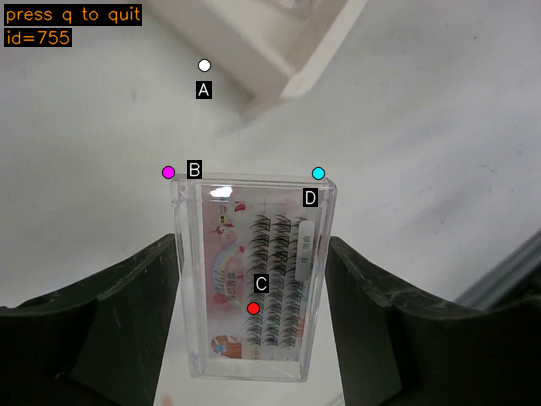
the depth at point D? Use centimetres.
33.4

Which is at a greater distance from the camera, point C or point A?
point A

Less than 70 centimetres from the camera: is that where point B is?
yes

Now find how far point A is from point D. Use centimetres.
14.6

